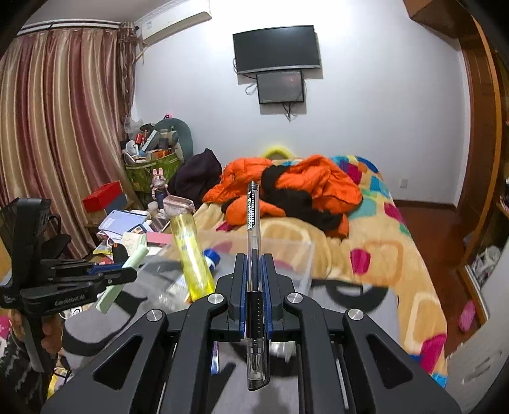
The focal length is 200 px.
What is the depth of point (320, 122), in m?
1.53
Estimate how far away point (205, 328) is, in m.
0.06
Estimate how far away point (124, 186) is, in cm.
174.5
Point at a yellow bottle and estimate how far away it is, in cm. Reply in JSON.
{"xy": [197, 273], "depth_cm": 28.6}
